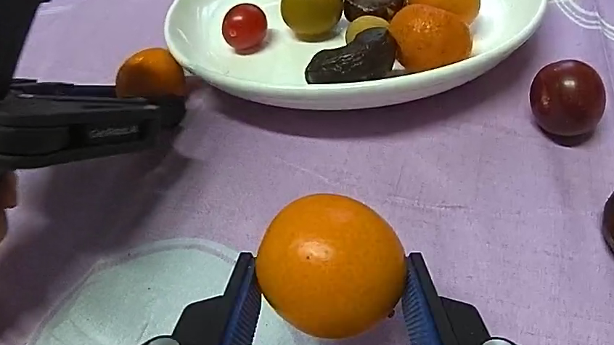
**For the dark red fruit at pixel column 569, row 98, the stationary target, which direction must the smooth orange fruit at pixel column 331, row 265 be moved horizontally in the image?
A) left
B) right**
B)

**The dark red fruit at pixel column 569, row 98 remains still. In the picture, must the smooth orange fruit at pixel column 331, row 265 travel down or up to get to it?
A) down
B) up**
B)

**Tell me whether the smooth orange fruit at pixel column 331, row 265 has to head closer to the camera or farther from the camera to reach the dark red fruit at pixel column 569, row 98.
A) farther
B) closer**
A)

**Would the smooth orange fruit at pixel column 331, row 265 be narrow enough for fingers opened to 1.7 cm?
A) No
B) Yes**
A)

